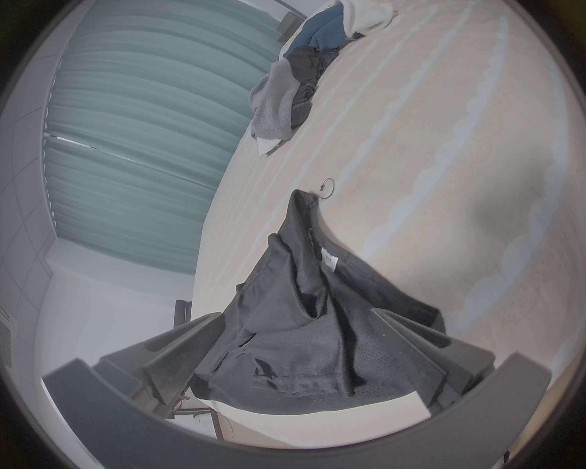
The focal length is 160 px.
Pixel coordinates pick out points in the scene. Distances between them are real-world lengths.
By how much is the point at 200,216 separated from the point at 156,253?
96.5 centimetres

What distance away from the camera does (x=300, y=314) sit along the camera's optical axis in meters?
0.133

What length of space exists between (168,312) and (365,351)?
2798 mm

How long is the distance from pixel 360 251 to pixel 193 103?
163.9cm

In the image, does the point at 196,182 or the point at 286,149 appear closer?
the point at 286,149

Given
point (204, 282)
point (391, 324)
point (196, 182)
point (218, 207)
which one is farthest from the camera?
point (196, 182)

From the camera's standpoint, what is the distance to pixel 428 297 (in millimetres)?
73

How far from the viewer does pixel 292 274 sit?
0.508 feet

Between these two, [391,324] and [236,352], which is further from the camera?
[236,352]

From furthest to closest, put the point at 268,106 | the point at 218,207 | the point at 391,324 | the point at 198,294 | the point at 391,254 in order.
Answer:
the point at 218,207 > the point at 198,294 > the point at 268,106 > the point at 391,254 > the point at 391,324

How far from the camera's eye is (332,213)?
159 millimetres

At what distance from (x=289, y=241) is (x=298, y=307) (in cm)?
7.4

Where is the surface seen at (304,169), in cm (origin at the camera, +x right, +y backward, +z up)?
(1.8, -22.0, 9.6)

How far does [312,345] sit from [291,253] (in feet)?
0.305

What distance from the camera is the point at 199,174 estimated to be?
138.3 centimetres

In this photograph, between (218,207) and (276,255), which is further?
(218,207)

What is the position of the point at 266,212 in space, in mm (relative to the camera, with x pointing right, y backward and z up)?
(-47, -284, 40)

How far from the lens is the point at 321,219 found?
0.556 feet

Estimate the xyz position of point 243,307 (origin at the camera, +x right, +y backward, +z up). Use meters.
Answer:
(-0.078, -0.232, -0.116)

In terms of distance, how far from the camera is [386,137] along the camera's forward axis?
0.400 ft

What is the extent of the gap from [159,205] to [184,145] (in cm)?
73.8

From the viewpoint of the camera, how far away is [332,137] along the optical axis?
18.7 cm

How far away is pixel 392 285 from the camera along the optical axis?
0.094 metres
